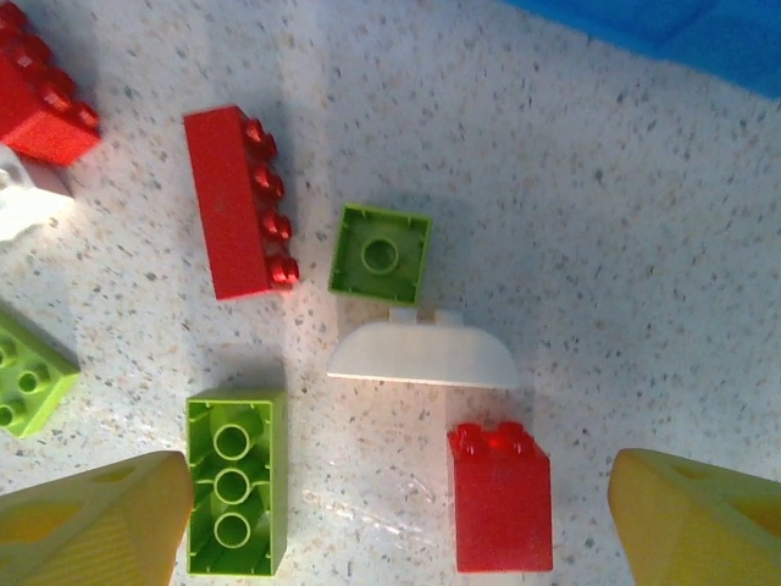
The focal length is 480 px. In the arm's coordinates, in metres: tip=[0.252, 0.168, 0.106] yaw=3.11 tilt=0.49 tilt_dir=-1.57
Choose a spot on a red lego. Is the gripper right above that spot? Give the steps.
Red lego: pixel (500, 466)
Spot straight below the gripper: (403, 393)
Gap right in the picture ~ 0.032 m
Gap up in the picture ~ -0.020 m
Picture right, in the arm's axes = (cos(yaw), sin(yaw)) = (cos(3.11), sin(3.11)) = (-1.000, 0.032)
Picture up, in the arm's axes = (-sin(yaw), cos(yaw)) = (-0.032, -1.000)
Move = gap right * picture right + gap up * picture up = 0.032 * (-1.000, 0.032) + (-0.020) * (-0.032, -1.000) = (-0.031, 0.021) m
Target = tip + move = (0.252, 0.168) + (-0.031, 0.021) = (0.221, 0.189) m
Length of the move = sqrt((-0.031)**2 + 0.021**2) = 0.037 m
Lined up (within 0.02 m)? 0.037 >= 0.02, so no
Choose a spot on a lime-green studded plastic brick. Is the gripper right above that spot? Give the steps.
Lime-green studded plastic brick: pixel (383, 243)
Spot straight below the gripper: (403, 393)
Gap right in the picture ~ -0.006 m
Gap up in the picture ~ 0.056 m
Picture right, in the arm's axes = (cos(yaw), sin(yaw)) = (cos(3.11), sin(3.11)) = (-1.000, 0.032)
Picture up, in the arm's axes = (-sin(yaw), cos(yaw)) = (-0.032, -1.000)
Move = gap right * picture right + gap up * picture up = -0.006 * (-1.000, 0.032) + 0.056 * (-0.032, -1.000) = (0.004, -0.056) m
Target = tip + move = (0.252, 0.168) + (0.004, -0.056) = (0.256, 0.112) m
Length of the move = sqrt(0.004**2 + (-0.056)**2) = 0.056 m
Lined up (within 0.02 m)? 0.056 >= 0.02, so no
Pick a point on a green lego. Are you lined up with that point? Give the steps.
Green lego: pixel (37, 375)
Spot straight below the gripper: (403, 393)
Gap right in the picture ~ -0.138 m
Gap up in the picture ~ 0.010 m
Picture right, in the arm's axes = (cos(yaw), sin(yaw)) = (cos(3.11), sin(3.11)) = (-1.000, 0.032)
Picture up, in the arm's axes = (-sin(yaw), cos(yaw)) = (-0.032, -1.000)
Move = gap right * picture right + gap up * picture up = -0.138 * (-1.000, 0.032) + 0.010 * (-0.032, -1.000) = (0.138, -0.014) m
Target = tip + move = (0.252, 0.168) + (0.138, -0.014) = (0.390, 0.154) m
Length of the move = sqrt(0.138**2 + (-0.014)**2) = 0.139 m
Lined up (within 0.02 m)? 0.139 >= 0.02, so no
